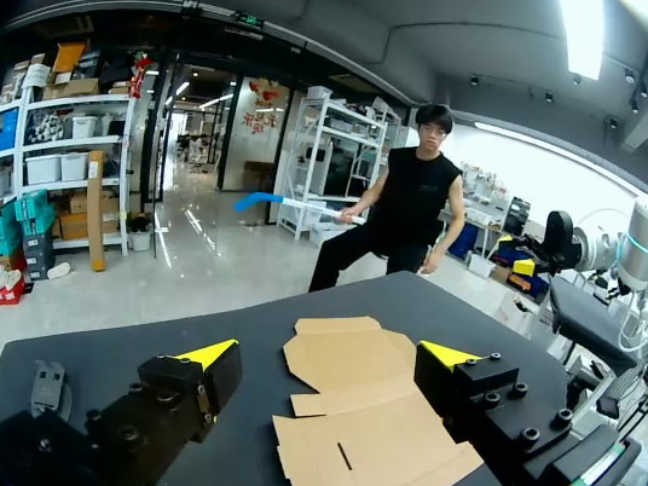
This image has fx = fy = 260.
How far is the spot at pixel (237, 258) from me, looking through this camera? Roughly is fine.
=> About 2.4 metres
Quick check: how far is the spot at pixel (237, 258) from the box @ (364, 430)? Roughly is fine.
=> About 2.3 metres
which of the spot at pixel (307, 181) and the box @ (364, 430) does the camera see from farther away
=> The spot at pixel (307, 181)
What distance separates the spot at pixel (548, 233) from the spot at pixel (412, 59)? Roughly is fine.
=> About 4.4 metres
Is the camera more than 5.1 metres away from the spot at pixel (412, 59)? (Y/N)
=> N
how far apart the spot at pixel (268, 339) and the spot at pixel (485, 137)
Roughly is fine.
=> About 5.3 metres
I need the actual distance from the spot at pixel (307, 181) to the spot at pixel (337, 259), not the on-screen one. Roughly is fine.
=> About 1.8 metres
